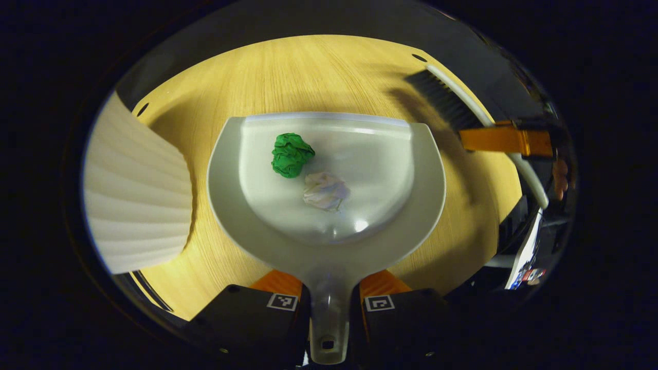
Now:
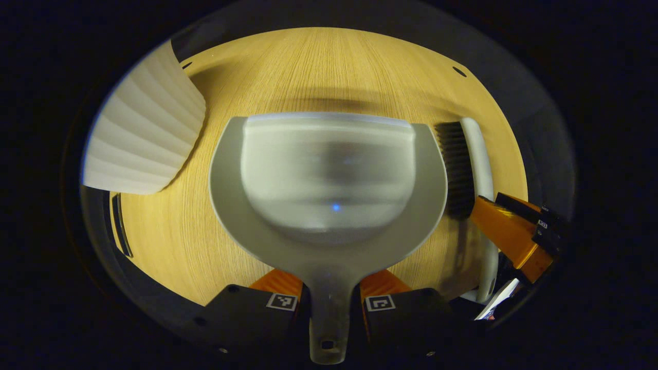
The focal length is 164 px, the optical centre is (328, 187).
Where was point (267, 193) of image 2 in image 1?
moved
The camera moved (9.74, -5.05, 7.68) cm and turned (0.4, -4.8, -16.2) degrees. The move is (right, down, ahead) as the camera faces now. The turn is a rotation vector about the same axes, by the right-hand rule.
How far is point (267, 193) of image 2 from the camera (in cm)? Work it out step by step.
In image 1: it moved, so can't triangulate
Estimated depth ≈ 13.3 cm
